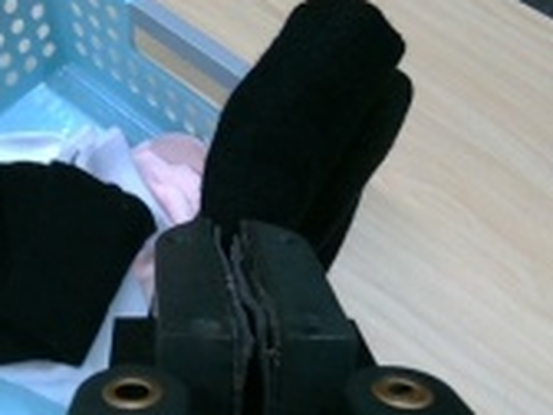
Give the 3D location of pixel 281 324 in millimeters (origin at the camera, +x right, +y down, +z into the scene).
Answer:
(0, 13, 79)

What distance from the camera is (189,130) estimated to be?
15.80 inches

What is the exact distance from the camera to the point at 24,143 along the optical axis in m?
0.397

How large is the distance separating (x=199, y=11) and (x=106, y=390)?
436 millimetres

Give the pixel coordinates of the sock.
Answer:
(307, 120)

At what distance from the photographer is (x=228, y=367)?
0.079 meters

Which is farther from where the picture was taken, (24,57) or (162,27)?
(24,57)

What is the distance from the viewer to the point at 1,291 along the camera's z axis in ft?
1.057

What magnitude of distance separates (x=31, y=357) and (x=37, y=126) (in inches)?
6.37

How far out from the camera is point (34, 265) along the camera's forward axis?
31.6 cm

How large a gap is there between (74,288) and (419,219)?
201mm

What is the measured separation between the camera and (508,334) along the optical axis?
387 mm

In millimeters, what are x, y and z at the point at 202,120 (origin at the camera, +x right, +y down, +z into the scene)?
(-41, -47, 389)

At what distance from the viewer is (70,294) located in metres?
0.305

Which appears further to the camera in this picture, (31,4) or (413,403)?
(31,4)

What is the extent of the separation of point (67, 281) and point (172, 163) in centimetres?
11.3

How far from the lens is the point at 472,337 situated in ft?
1.259
